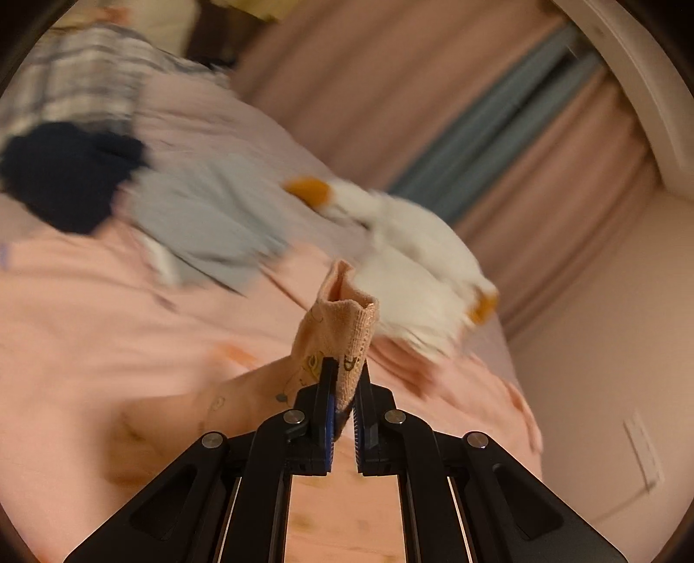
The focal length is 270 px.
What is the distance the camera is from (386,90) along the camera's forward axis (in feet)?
3.013

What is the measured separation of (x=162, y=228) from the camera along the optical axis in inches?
12.12

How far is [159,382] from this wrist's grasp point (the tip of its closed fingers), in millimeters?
228

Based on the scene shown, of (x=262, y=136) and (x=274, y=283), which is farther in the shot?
(x=262, y=136)

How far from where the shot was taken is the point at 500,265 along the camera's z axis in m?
1.245

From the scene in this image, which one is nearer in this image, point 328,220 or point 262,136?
point 328,220

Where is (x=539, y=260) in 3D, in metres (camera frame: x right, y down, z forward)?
(1.068, -0.205, 1.188)

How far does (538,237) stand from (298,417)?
151.8 cm

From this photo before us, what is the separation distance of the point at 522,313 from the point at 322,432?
1690 mm

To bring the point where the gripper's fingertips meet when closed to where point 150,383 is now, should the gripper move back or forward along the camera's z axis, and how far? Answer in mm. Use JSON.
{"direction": "forward", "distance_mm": 85}

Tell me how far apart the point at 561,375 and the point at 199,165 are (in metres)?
1.750

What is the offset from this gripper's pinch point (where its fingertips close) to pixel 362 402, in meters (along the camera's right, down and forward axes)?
(0.006, 0.001, -0.045)

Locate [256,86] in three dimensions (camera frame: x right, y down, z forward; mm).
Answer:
(-429, -1013, 932)

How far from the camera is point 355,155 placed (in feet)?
3.600

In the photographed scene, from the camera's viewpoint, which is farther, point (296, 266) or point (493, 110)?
point (493, 110)

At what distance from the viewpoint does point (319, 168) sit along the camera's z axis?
0.987 m

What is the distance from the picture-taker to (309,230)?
60.2 centimetres

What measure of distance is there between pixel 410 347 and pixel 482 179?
1011 mm

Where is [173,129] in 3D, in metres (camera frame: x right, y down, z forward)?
(-0.403, -0.391, 0.434)

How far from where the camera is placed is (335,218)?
2.410 feet

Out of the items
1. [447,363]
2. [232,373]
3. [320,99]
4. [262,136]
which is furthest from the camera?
[320,99]

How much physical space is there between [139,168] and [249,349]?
0.338 meters

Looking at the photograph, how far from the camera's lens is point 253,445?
62 mm

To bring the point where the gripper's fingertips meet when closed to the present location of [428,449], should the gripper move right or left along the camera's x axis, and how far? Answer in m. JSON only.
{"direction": "right", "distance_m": 0.022}

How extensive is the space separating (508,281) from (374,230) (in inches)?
36.58

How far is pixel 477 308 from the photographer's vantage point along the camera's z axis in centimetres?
81.4

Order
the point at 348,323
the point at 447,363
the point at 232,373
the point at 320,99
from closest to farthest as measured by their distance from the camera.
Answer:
the point at 348,323 → the point at 232,373 → the point at 447,363 → the point at 320,99
